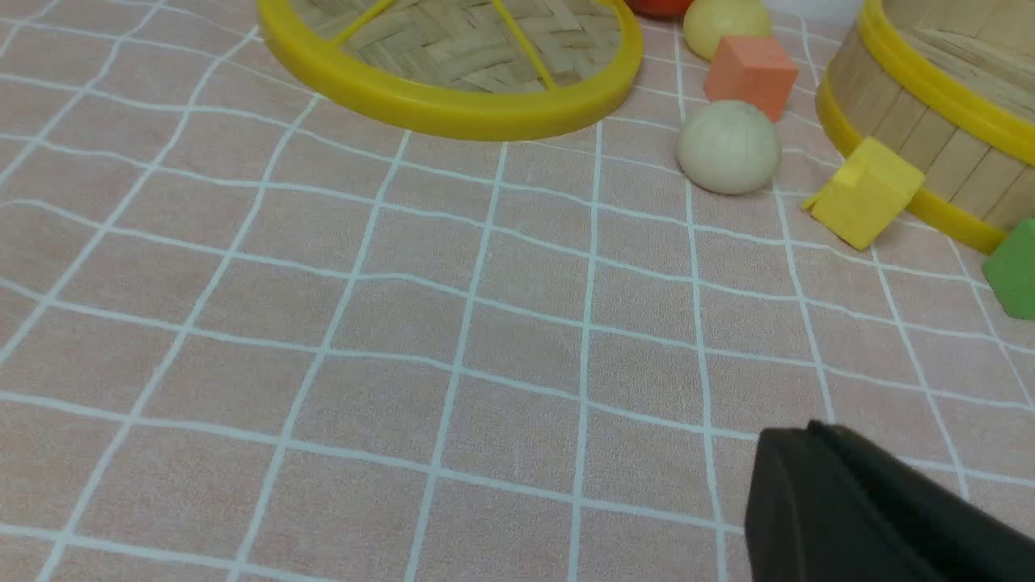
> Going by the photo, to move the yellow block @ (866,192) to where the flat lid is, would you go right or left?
left
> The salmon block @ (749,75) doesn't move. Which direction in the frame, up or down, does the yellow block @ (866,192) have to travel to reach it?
up
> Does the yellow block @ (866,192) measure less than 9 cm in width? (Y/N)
Y
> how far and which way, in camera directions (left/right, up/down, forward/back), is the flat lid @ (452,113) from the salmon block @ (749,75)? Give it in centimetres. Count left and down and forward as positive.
+16.0, +3.4, -5.1
